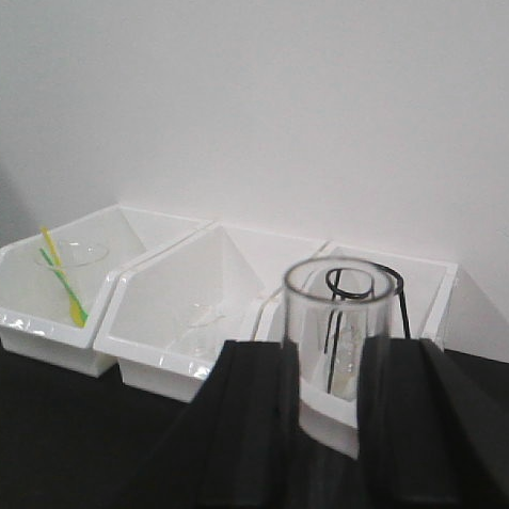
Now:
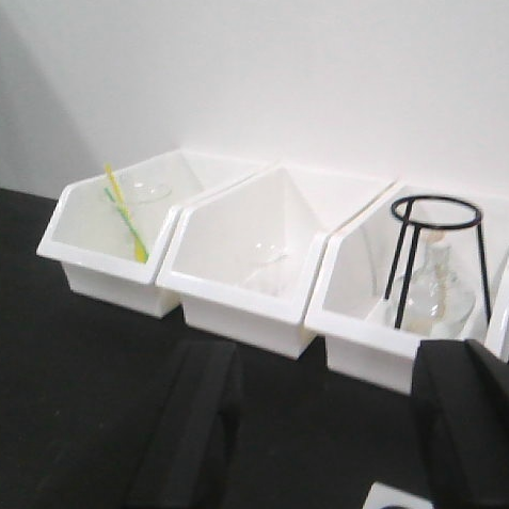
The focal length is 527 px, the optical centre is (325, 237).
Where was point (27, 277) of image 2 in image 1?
out of view
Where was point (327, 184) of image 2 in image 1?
[263, 243]
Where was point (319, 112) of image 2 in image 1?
[257, 176]
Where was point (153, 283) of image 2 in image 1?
[90, 347]
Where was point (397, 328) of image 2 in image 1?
[329, 388]
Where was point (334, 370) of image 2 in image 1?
hidden
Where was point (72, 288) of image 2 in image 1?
[4, 347]
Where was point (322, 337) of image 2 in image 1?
hidden
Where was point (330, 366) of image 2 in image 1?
hidden
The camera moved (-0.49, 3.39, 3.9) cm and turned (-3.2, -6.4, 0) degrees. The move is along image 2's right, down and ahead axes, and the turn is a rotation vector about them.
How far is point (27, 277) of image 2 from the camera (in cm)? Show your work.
Match in image 1: out of view, so can't triangulate
Depth by eye ~ 62.8 cm
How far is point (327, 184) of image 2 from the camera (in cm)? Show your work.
Match in image 1: (263, 243)
Lens distortion: small
Corrected for the turn = (263, 243) rotated by (3.2, 6.4, 0) degrees = (322, 214)
Parallax in y = 214 - 184 = 30 px
Pixels from centre = 214 - 237 = -23 px
Depth = (focal length * move down - pixels from centre * move ahead) / parallax = (527 * 3.39 - (-23) * 3.9) / 30 = (1786.53 - (-89.7)) / 30 = 1876.23 / 30 = 62.5 cm
